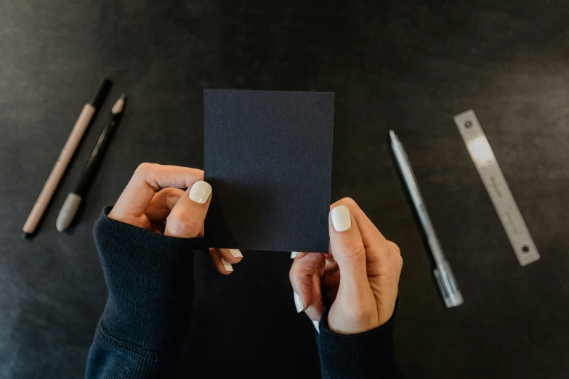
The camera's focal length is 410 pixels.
Quick check: how far is the metal ruler located at (496, 188) from the sweater sleeve located at (141, 301)? A rough figure will do. Reply in plain English.
The straight-line distance between the metal ruler located at (496, 188) and the sweater sleeve located at (141, 301) is 29 centimeters.
Quick check: how far is the blank black card located at (267, 169) from the black pencil located at (90, 168)? A rough figure will do. Reply in plain English.
The straight-line distance between the blank black card located at (267, 169) and the black pencil located at (90, 168) is 18 centimeters.
Quick check: how far is the pen clip located at (448, 285) from the silver pen located at (427, 227)? A rough figure will do. Reply in plain English.
The straight-line distance between the pen clip located at (448, 285) and the silver pen located at (427, 227) is 5 centimeters.
Quick check: how far is the point at (315, 74) from the point at (495, 119)? A rough figure will do. Reply in plain English.
The straight-line distance between the point at (315, 74) and the point at (495, 119) is 16 centimeters.
Quick check: how far is the point at (397, 41) from the point at (195, 146)? A rough figure will do. Reply in plain English.
The straight-line distance between the point at (397, 41) and the point at (195, 146) is 19 centimeters.
Tell me if the point at (495, 119) is beyond 80 centimeters from the camera. True or false?
false
Where along the depth axis is the metal ruler located at (496, 188), counting from the camera? A rough figure will do. Reply in plain English.
The distance from the camera to the metal ruler located at (496, 188) is 34 centimeters.
